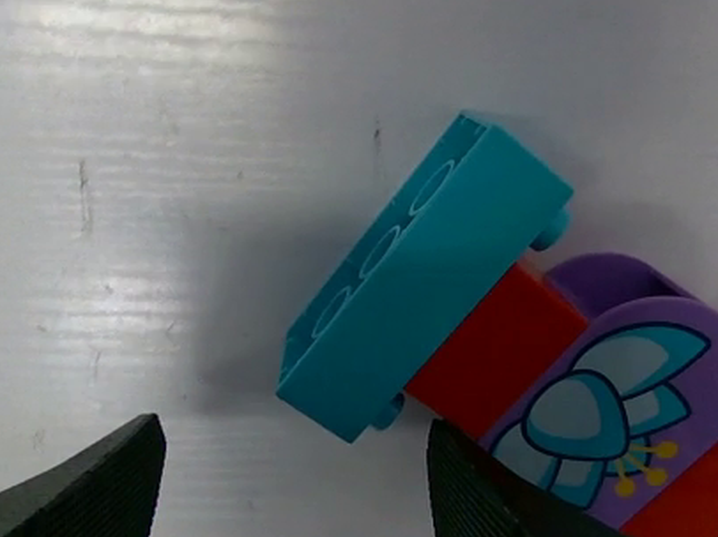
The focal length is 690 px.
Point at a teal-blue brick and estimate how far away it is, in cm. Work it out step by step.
Position in the image: (481, 202)
Edges: (313, 419), (526, 153)
Size in the image = sqrt((526 - 313)**2 + (419 - 153)**2) = 341 px
True size ~ 6.2 cm
Depth = focal length * true size / size in the image = 690 * 6.2 / 341 = 12.5 cm
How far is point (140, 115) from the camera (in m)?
0.14
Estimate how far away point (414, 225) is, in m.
0.12
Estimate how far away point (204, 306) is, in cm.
16.2
